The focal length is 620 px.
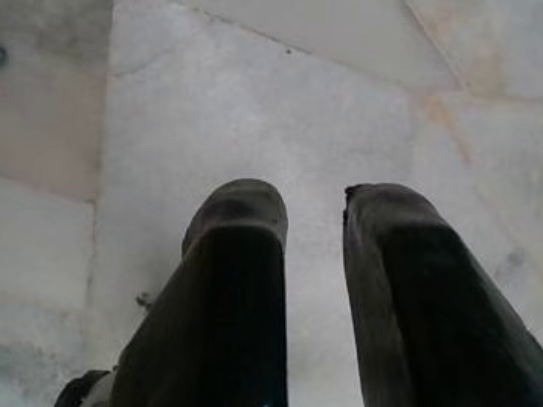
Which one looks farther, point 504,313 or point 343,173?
point 343,173

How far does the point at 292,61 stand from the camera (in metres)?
0.640

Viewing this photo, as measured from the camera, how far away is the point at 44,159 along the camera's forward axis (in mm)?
637

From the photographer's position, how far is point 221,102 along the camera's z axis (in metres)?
0.640

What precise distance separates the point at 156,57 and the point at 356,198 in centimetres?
56.6

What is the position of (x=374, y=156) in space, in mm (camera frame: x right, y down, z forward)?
(109, -50, 650)

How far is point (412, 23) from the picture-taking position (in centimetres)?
64.2

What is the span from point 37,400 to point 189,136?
316 mm

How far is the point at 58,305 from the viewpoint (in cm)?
64.8

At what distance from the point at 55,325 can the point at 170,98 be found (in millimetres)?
264

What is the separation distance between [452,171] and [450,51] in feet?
0.422

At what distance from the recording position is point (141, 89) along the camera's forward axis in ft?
2.084

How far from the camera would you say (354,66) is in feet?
2.109

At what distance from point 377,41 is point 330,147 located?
4.82 inches

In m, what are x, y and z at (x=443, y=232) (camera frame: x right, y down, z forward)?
(0.023, 0.004, 0.083)

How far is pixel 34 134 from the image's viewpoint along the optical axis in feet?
2.081

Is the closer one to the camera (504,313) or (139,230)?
(504,313)

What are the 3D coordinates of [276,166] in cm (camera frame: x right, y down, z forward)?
(0.5, -3.9, 64.7)

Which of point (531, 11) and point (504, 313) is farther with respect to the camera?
point (531, 11)

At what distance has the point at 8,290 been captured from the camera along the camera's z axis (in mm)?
646

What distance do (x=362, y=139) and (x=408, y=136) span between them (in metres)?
0.049
